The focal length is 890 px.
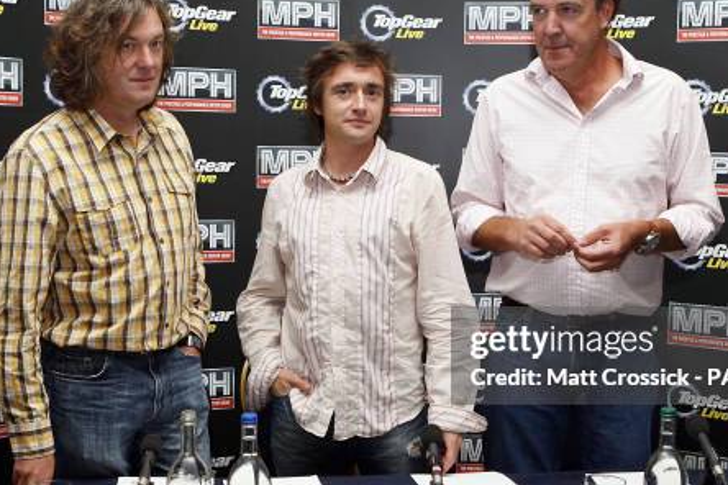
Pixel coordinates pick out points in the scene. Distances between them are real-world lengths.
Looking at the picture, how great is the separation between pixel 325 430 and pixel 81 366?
65cm

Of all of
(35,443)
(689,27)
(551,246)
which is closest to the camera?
(35,443)

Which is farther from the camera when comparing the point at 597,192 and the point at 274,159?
the point at 274,159

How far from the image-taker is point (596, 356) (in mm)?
2537

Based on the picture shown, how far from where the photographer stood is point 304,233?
2.42m

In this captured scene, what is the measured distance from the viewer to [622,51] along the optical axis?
2.62 m

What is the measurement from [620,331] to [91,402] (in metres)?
1.45

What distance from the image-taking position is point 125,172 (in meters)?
2.23

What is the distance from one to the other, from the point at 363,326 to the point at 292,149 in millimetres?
1638

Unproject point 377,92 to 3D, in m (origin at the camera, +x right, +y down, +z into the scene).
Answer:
(0.04, -0.42, 2.50)

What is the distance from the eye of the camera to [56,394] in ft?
7.20

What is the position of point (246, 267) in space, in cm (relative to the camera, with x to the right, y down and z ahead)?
(-51, 11, 387)

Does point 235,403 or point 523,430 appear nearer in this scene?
point 523,430

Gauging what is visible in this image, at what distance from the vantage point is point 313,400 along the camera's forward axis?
240 centimetres

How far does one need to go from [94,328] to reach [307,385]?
588mm

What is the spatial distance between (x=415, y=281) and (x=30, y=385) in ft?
3.33

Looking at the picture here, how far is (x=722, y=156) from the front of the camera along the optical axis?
3.80 metres

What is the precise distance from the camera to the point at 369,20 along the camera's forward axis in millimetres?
3883

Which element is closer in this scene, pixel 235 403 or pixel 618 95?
pixel 618 95

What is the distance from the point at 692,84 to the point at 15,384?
118 inches

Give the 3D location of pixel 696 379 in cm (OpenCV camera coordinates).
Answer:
(147, 61, 396)

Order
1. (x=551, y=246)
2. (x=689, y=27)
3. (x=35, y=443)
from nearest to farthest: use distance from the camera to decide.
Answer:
(x=35, y=443)
(x=551, y=246)
(x=689, y=27)

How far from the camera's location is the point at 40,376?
81.1 inches
